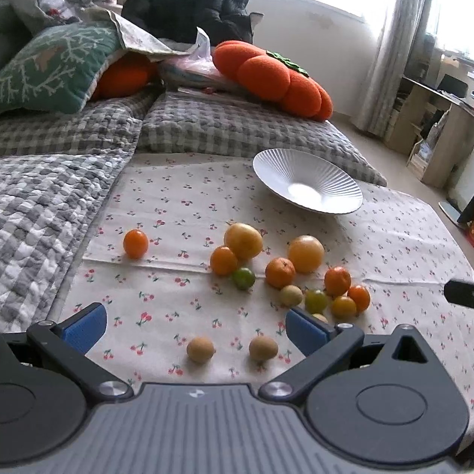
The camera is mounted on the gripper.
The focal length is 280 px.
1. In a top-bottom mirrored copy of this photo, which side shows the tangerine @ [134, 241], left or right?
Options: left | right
left
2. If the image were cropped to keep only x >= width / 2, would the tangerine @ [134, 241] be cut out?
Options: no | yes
yes
